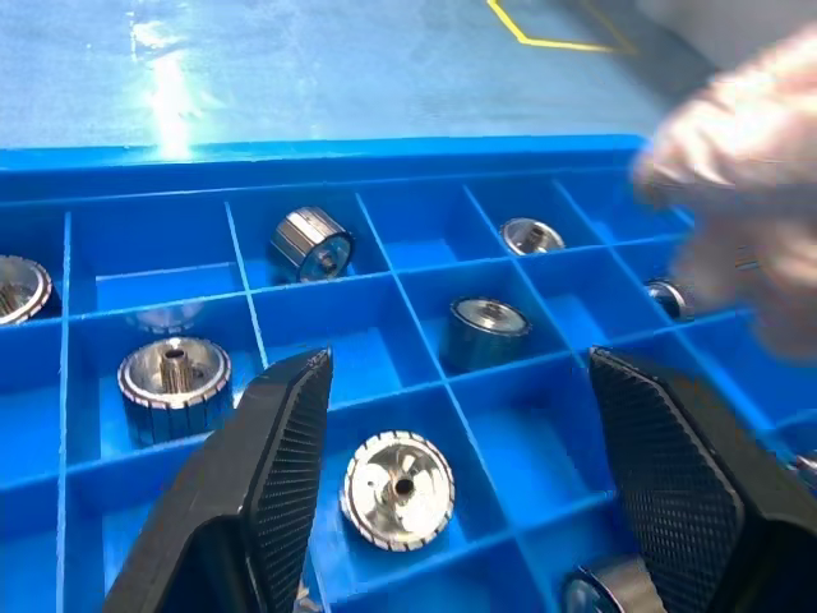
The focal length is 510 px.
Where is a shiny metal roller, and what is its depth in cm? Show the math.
Position in the image: (313, 243)
Opposite edges: (279, 258), (346, 231)
Apparent span = √((346 - 279)² + (258 - 231)²) = 72 px
Physical span ≈ 2.9 cm
Depth = focal length × physical span / apparent span = 510 × 2.9 / 72 = 20.5 cm
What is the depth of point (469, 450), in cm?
16.6
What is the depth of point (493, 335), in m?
0.201
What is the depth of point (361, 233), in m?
0.219
